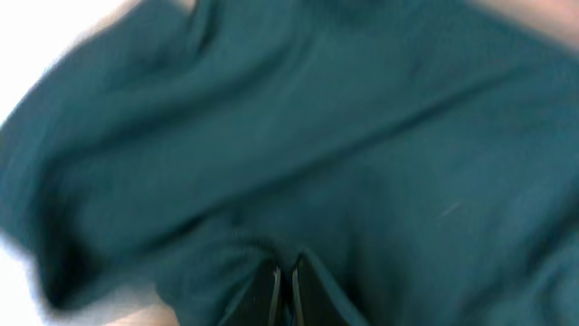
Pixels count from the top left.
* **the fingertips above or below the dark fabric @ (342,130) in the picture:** Below
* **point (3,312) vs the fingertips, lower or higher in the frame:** Lower
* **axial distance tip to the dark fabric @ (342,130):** 13.2 centimetres
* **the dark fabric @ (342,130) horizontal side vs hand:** Right
